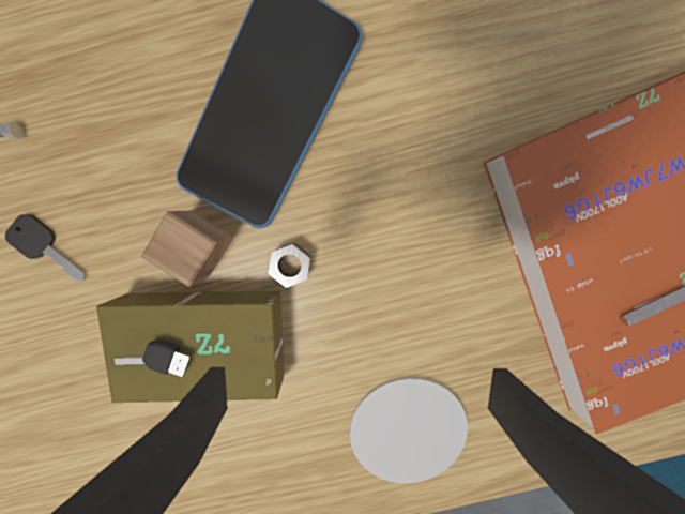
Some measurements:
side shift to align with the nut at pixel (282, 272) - Left 0.046 m
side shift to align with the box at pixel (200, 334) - Left 0.095 m
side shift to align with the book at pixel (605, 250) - Right 0.164 m
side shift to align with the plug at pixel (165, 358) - Left 0.114 m
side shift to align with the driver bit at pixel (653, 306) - Right 0.196 m
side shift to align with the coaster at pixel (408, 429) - Right 0.049 m
